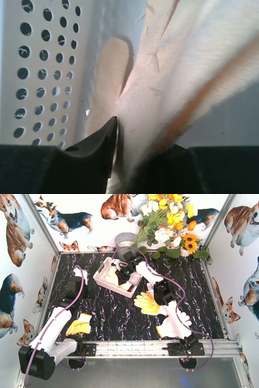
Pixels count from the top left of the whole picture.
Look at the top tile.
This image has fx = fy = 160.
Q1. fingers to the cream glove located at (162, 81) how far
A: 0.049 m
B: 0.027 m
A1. A

